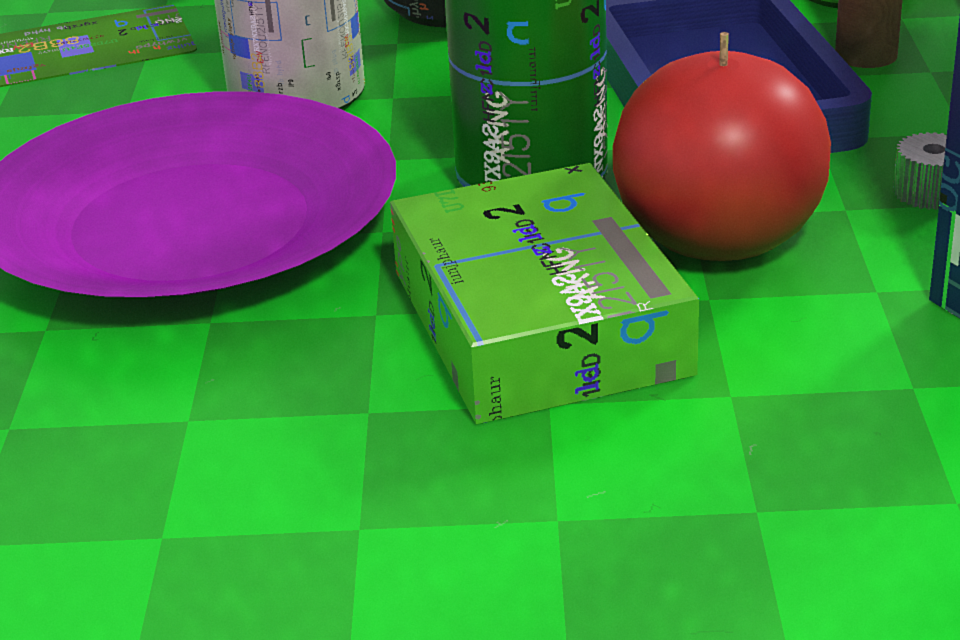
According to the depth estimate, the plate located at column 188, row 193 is 604 millimetres from the camera.
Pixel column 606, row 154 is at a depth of 596 millimetres.
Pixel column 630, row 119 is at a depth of 536 millimetres.
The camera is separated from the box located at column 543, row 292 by 493 millimetres.
